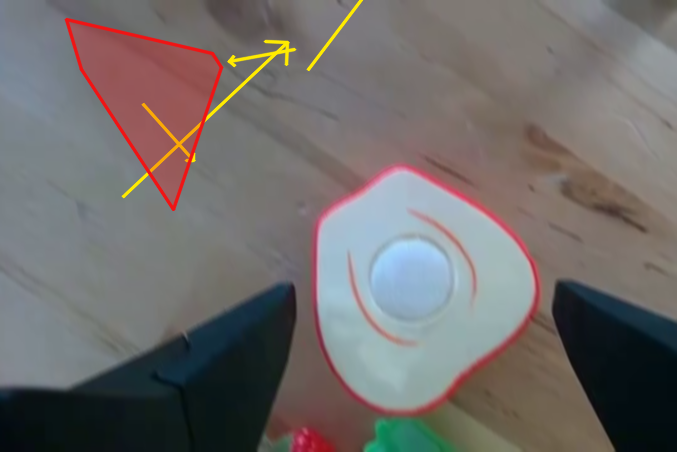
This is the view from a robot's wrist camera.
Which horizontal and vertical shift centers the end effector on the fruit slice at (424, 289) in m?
0.003 left / 0.007 up
